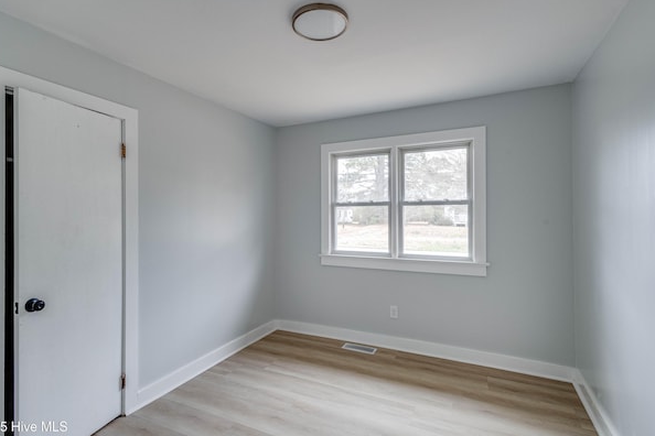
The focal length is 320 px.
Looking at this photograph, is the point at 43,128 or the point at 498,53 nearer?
the point at 43,128

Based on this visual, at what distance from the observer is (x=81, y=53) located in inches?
81.0

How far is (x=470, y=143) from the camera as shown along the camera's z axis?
3.24 meters

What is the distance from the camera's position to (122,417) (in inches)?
89.9

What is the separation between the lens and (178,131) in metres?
2.75

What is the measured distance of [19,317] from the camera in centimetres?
172

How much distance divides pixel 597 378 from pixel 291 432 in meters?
2.15

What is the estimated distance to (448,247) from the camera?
336 cm

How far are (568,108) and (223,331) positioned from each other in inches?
152

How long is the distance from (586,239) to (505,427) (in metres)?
1.51

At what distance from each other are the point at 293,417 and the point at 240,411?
1.34 ft

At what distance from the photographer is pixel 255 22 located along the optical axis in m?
1.84

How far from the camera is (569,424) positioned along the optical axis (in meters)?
2.27

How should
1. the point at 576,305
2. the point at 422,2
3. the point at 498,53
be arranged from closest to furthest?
the point at 422,2 < the point at 498,53 < the point at 576,305

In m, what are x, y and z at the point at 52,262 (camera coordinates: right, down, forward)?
(-1.64, 0.27, 1.87)

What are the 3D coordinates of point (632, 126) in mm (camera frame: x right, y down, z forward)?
(1601, -486, 1711)

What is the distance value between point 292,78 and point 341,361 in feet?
8.86

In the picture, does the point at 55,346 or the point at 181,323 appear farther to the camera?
the point at 181,323

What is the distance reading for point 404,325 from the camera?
3479 millimetres

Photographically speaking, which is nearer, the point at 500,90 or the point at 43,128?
the point at 43,128

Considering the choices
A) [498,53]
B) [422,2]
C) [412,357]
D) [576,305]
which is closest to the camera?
[422,2]

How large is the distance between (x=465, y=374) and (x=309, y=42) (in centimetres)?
306

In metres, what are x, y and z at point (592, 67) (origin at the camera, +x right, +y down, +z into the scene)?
(1.87, -1.07, 2.29)
